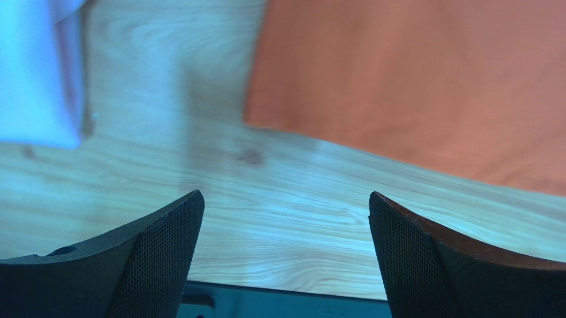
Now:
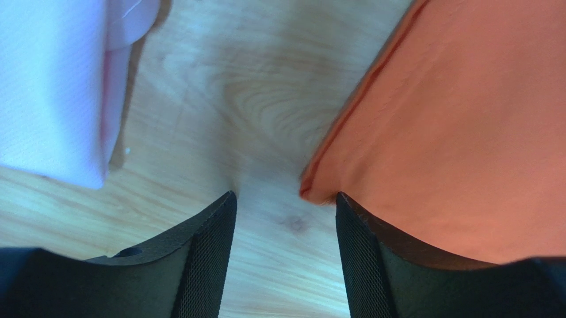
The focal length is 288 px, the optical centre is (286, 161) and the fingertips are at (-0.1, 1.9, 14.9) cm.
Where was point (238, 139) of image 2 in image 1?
[183, 85]
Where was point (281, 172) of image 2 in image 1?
[225, 108]
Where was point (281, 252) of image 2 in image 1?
[248, 189]
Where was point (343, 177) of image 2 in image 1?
[276, 100]
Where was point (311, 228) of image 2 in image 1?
[269, 159]
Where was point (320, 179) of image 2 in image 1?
[257, 106]
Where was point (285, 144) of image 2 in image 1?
[222, 83]
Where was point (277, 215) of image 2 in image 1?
[233, 152]
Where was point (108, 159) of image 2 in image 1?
[80, 123]
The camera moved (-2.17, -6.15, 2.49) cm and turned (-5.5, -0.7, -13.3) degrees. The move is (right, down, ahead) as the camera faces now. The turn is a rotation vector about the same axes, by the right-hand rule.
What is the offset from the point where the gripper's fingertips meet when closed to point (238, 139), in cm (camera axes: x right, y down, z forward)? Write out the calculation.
Same point in image 1: (183, 85)
Lens distortion: small
Corrected for the turn = (183, 85) rotated by (5.5, 0.7, 13.3) degrees = (208, 33)
Shift in y = 33 - 139 = -106 px
Pixels from centre = 33 - 161 = -128 px
Depth = (focal length × move down - pixels from centre × move ahead) / shift = (288 × (-6.15) - (-128) × 2.49) / (-106) = (-1771.2 - (-318.72)) / (-106) = -1452.48 / (-106) = 13.7 cm
Right of the camera = (x - centre x) × depth / focal length = (238 - 286) × 13.7 / 288 = -2.3 cm
Down from the camera = (y - centre y) × depth / focal length = (139 - 161) × 13.7 / 288 = -1.0 cm
Offset = (right, down, depth) - fingertips = (-2.3, -1.0, 13.7) - (-0.1, 1.9, 14.9) = (-2.2, -2.9, -1.2) cm
Would closing now pinch that exact spot? no
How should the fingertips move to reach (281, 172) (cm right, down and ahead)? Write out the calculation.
Same point in image 1: (225, 108)
Lens distortion: small
Corrected for the turn = (225, 108) rotated by (5.5, 0.7, 13.3) degrees = (245, 67)
Shift in y = 67 - 172 = -105 px
Pixels from centre = 67 - 161 = -94 px
Depth = (focal length × move down - pixels from centre × move ahead) / shift = (288 × (-6.15) - (-94) × 2.49) / (-105) = (-1771.2 - (-234.06)) / (-105) = -1537.14 / (-105) = 14.6 cm
Right of the camera = (x - centre x) × depth / focal length = (281 - 286) × 14.6 / 288 = -0.3 cm
Down from the camera = (y - centre y) × depth / focal length = (172 - 161) × 14.6 / 288 = 0.6 cm
Offset = (right, down, depth) - fingertips = (-0.3, 0.6, 14.6) - (-0.1, 1.9, 14.9) = (-0.2, -1.3, -0.3) cm
Would closing now pinch that exact spot? maybe
